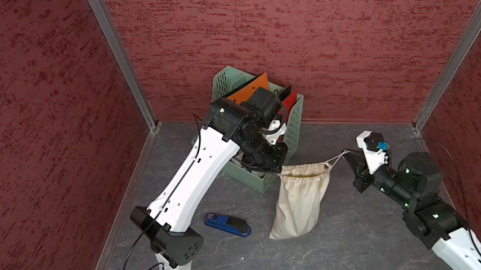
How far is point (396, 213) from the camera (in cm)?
96.8
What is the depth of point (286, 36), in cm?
95.1
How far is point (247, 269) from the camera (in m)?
0.84
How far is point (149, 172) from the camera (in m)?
1.07
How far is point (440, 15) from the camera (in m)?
0.90
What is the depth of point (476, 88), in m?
0.93
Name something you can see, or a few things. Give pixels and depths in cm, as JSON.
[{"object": "blue black stapler", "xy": [241, 227], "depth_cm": 88.9}]
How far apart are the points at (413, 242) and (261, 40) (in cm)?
84.3
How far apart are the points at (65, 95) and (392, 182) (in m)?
0.86
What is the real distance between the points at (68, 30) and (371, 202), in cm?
106.9
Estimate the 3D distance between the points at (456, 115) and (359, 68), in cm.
39.7
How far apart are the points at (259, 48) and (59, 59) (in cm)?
58.5
